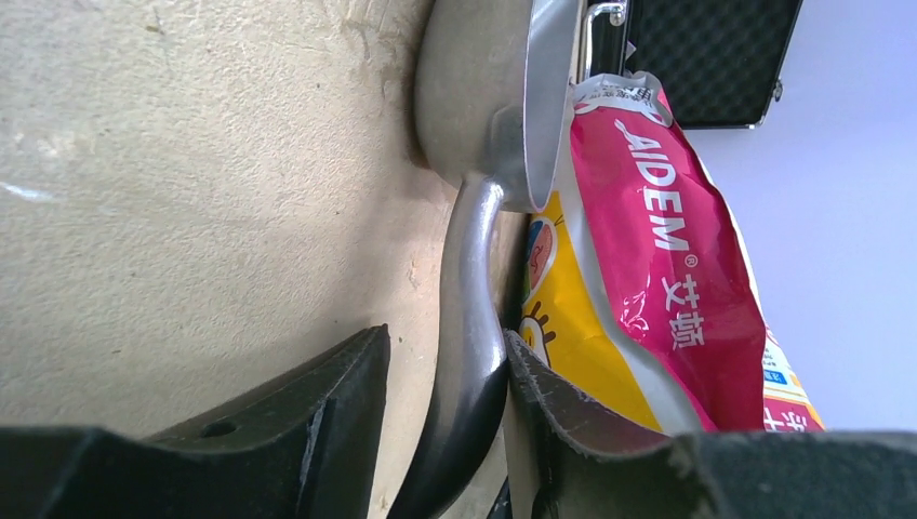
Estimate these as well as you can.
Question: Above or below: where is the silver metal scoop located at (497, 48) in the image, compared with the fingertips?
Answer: above

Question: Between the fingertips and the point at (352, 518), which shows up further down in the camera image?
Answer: the point at (352, 518)

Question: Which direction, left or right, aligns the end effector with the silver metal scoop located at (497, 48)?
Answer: right

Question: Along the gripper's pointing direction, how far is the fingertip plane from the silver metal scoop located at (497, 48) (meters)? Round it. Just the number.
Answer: 0.04

